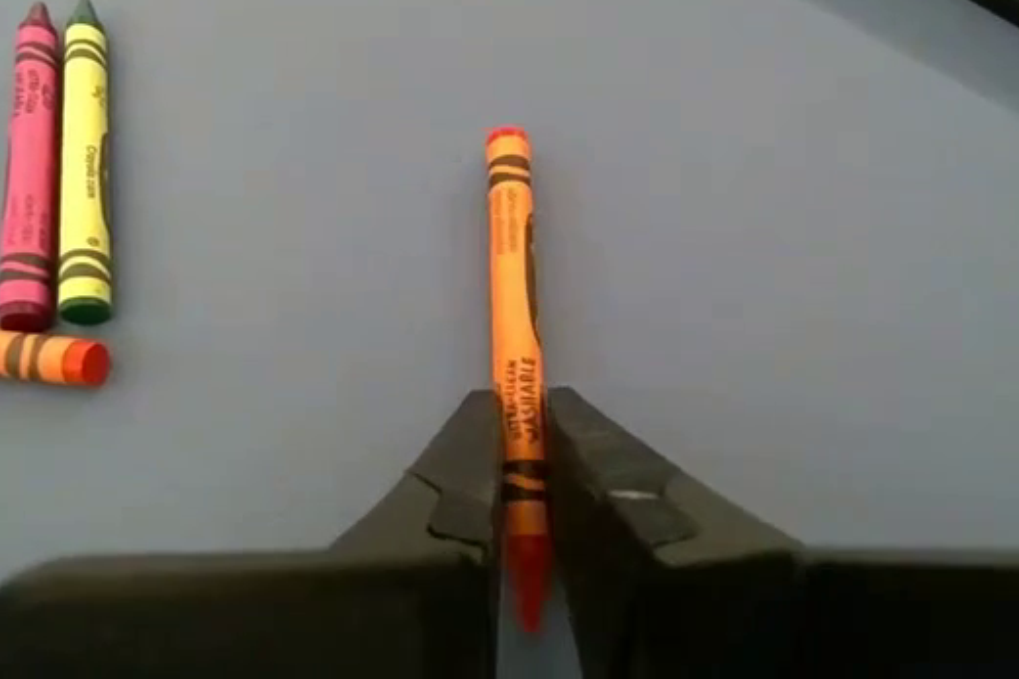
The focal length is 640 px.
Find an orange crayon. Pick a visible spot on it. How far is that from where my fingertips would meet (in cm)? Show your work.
Where the fingertips would meet: at (521, 434), depth ~ 10.9 cm
Orange crayon: at (511, 259), depth ~ 11.2 cm
Ahead = object depth - fingertip depth = 11.2 - 10.9 = 0.3 cm
Right of the fingertips ~ -0.1 cm
Down from the fingertips ~ -3.0 cm
Distance = sqrt(ahead**2 + right**2 + down**2) = sqrt(0.3**2 + (-0.1)**2 + (-3.0)**2) = 3.0 cm
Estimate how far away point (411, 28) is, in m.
0.150
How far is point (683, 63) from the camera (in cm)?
14.2
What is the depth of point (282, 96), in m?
0.142
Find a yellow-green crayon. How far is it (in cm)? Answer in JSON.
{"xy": [85, 265], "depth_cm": 11.7}
